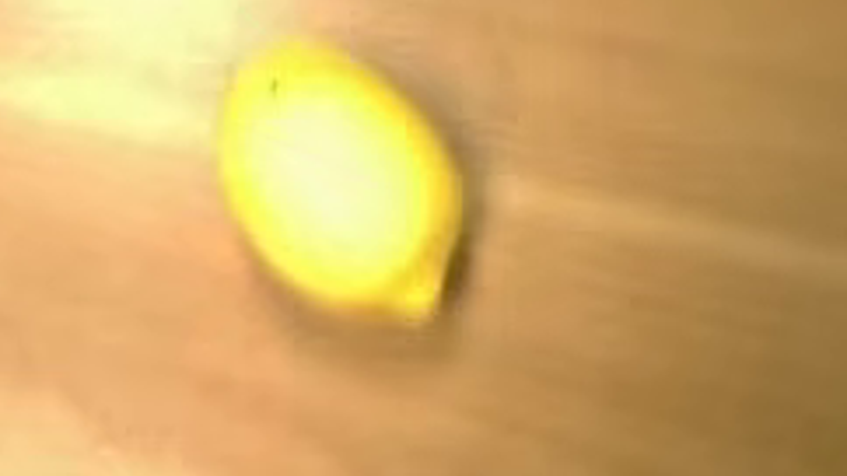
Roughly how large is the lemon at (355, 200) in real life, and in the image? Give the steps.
Actual span ≈ 6.5 cm
Edges: (236, 80), (443, 288)
Apparent span = √((443 - 236)² + (288 - 80)²) = 293 px
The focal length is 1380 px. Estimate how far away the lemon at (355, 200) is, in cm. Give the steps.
Distance = focal length · actual span / apparent span = 1380 · 6.5 / 293 = 30.6 cm
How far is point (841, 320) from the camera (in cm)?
34.0
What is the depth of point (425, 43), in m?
0.35
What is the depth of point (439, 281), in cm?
31.5
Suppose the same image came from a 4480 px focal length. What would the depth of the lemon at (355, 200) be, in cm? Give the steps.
Distance = focal length · actual span / apparent span = 4480 · 6.5 / 293 = 99.4 cm
